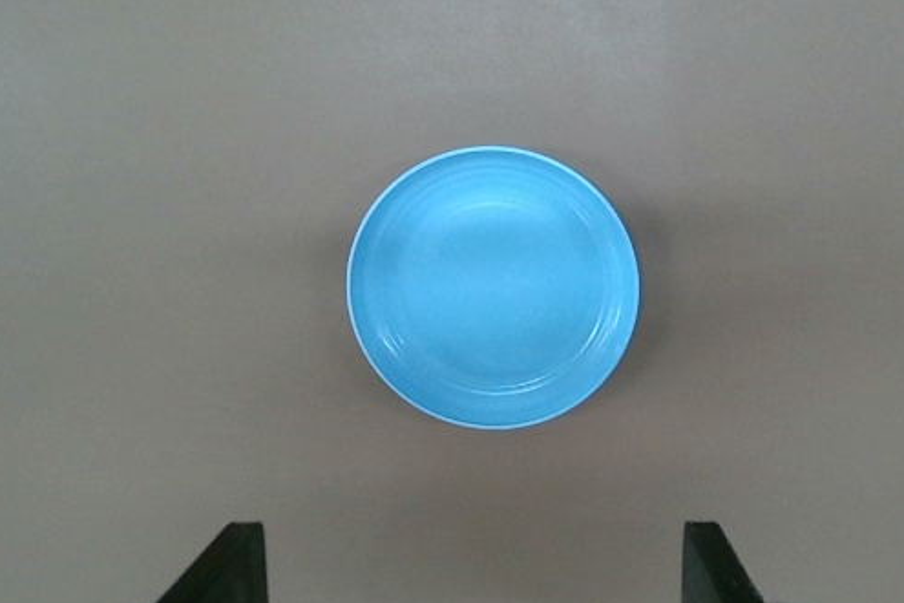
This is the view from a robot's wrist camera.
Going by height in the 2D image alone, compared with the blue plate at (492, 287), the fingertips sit lower.
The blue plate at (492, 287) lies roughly 0.341 m from the fingertips.
